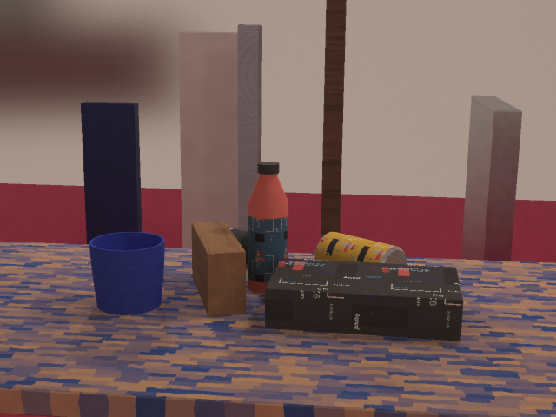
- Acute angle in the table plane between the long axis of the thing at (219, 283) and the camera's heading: 13 deg
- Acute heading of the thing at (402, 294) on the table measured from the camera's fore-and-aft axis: 81 deg
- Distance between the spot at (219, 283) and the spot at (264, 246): 11 centimetres
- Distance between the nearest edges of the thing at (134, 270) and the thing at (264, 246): 12 centimetres
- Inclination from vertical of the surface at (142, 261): 3 deg
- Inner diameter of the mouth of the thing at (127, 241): 9 centimetres
